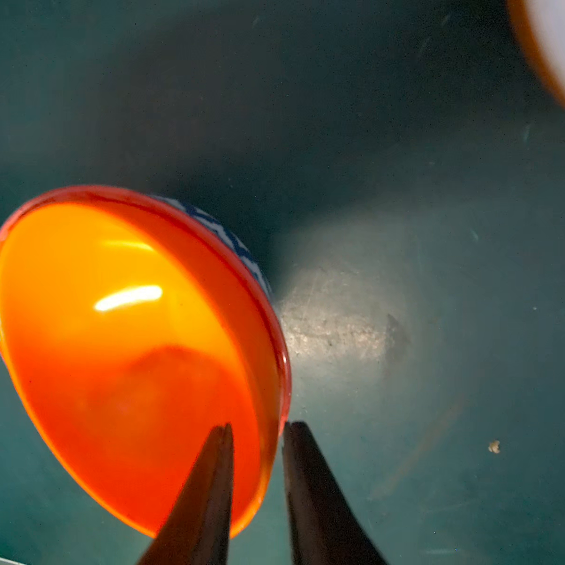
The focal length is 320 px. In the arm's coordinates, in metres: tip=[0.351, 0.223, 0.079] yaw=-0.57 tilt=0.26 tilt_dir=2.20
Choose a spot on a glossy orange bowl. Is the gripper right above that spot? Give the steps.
Glossy orange bowl: pixel (136, 330)
Spot straight below the gripper: (266, 454)
Error right in the image ~ -0.067 m
Error up in the image ~ 0.008 m
Image right, in the arm's axes = (cos(yaw), sin(yaw)) = (cos(-0.57), sin(-0.57)) = (0.842, -0.540)
Image up, in the arm's axes = (-sin(yaw), cos(yaw)) = (0.540, 0.842)
Move = error right * image right + error up * image up = -0.067 * (0.842, -0.540) + 0.008 * (0.540, 0.842) = (-0.052, 0.043) m
New position = tip + move = (0.351, 0.223) + (-0.052, 0.043) = (0.299, 0.266) m
Distance to move = sqrt((-0.052)**2 + 0.043**2) = 0.067 m
Lined up (within 0.02 m)? 0.067 >= 0.02, so no
